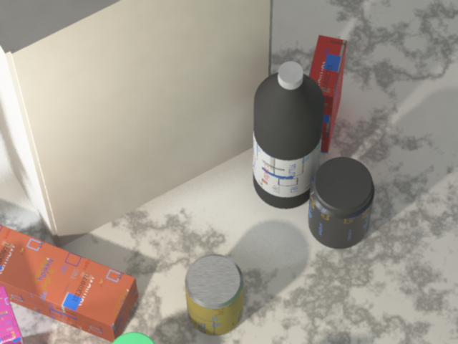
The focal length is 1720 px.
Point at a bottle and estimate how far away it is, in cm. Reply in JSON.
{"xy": [287, 136], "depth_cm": 213.0}
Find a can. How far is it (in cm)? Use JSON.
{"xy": [214, 294], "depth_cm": 216.6}
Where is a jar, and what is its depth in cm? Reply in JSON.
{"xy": [340, 203], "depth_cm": 219.7}
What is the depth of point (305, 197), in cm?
232.0
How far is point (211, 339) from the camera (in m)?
2.257
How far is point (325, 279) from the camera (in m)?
2.291
